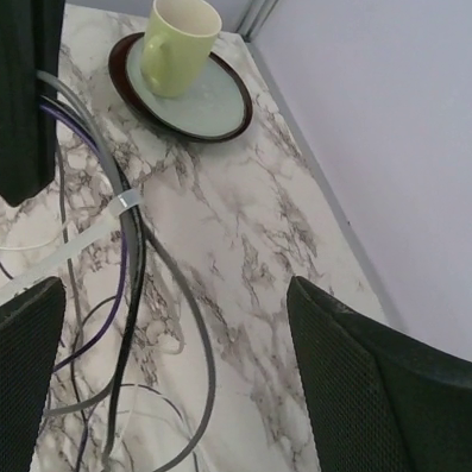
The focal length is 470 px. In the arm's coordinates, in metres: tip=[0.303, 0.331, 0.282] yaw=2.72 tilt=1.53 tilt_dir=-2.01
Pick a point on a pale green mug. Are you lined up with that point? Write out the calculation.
Pale green mug: at (164, 51)
Where the gripper would land, going straight down: (44, 459)
Error right in the picture: about 0.043 m
Error up in the picture: about 0.404 m
Picture right, in the arm's axes = (cos(yaw), sin(yaw)) = (cos(2.72), sin(2.72)) = (-0.912, 0.409)
Picture up, in the arm's axes = (-sin(yaw), cos(yaw)) = (-0.409, -0.912)
Move = error right * picture right + error up * picture up = 0.043 * (-0.912, 0.409) + 0.404 * (-0.409, -0.912) = (-0.204, -0.351) m
Goal = tip + move = (0.303, 0.331) + (-0.204, -0.351) = (0.099, -0.020) m
Distance to move = sqrt((-0.204)^2 + (-0.351)^2) = 0.406 m
Lined up (within 0.02 m)? 0.406 >= 0.02, so no
